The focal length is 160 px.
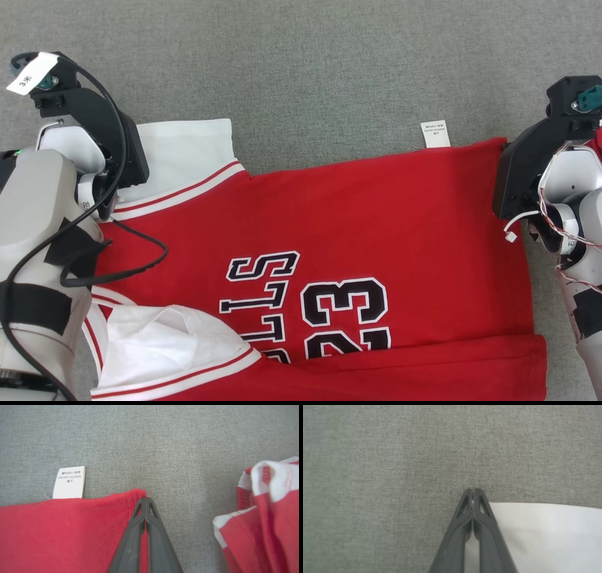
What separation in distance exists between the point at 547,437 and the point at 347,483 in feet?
0.411

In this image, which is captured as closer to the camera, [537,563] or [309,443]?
[537,563]

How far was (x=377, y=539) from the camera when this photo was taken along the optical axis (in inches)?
3.68

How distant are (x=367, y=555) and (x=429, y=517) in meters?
0.039

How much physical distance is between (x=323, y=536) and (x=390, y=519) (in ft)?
0.132

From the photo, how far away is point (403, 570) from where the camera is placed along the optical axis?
9.0 centimetres

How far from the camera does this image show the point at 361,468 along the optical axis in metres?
0.100

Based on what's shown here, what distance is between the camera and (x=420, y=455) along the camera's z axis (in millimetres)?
98

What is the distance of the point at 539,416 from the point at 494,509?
2.69 inches

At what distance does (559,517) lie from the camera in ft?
0.278

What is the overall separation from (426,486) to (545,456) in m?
0.074

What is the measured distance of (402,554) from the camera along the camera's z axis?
91 mm

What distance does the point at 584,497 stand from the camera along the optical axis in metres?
0.084

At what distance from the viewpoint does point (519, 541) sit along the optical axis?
0.086 m

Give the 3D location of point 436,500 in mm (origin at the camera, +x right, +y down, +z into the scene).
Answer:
(-9, 6, 92)

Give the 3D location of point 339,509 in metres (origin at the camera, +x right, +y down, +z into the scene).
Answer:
(-0.064, 0.012, 0.098)

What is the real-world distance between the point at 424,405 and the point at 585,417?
0.362 ft

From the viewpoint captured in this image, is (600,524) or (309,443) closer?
(600,524)

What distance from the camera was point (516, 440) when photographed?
0.306 ft

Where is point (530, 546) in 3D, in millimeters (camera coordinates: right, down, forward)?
(43, 32, 85)
